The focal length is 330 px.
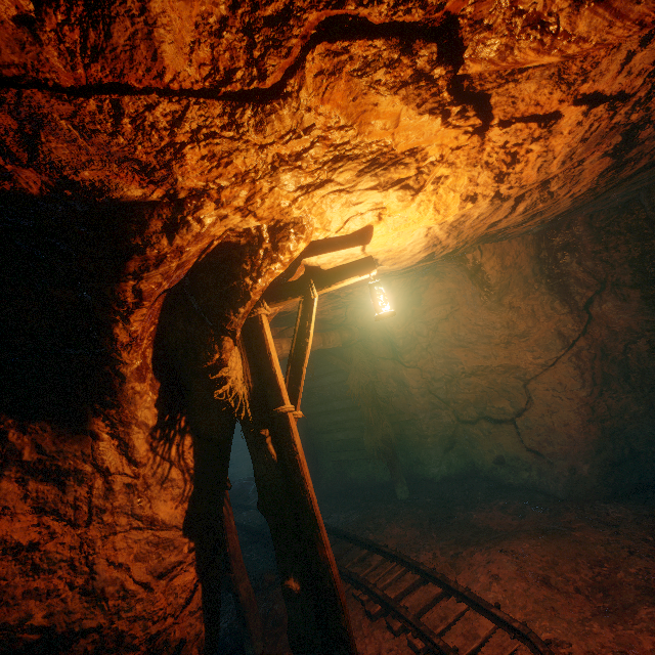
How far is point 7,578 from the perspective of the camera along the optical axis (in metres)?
2.06

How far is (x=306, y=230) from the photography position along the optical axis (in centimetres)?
291

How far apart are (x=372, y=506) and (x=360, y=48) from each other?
7874mm

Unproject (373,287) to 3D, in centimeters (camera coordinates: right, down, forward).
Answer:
(48, -42, 343)

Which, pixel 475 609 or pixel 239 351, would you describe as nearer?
pixel 239 351

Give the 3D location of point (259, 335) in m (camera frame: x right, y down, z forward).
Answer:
(-0.70, 0.08, 3.35)

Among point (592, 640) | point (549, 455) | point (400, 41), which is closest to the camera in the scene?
point (400, 41)

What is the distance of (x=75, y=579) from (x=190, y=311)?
6.75 feet

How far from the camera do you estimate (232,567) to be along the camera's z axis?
4.31m

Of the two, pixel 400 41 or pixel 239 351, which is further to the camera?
pixel 239 351

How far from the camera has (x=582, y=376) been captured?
18.3ft

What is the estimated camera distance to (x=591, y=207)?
5281 millimetres

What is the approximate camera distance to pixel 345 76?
1542 mm

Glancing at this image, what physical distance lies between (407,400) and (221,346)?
572cm

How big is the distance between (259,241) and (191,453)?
2.08 m

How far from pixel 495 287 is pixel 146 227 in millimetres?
5838

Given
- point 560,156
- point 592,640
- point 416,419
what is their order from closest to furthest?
1. point 560,156
2. point 592,640
3. point 416,419

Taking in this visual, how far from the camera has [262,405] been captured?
3.29 m

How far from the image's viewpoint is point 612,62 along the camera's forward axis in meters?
2.00

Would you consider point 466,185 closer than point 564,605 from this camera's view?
Yes

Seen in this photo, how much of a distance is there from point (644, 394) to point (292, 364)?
5906mm

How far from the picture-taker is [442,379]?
725 centimetres

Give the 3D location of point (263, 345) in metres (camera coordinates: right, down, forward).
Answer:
(-0.65, 0.18, 3.33)
